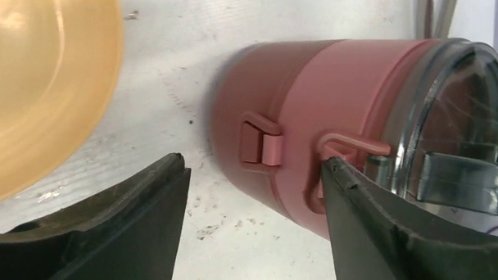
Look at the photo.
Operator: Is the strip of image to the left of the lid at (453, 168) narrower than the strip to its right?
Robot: no
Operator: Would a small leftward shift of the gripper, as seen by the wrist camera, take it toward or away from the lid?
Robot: away from
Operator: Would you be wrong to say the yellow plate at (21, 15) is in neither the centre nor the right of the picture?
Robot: no
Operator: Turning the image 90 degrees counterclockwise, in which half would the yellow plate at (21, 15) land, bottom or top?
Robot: bottom
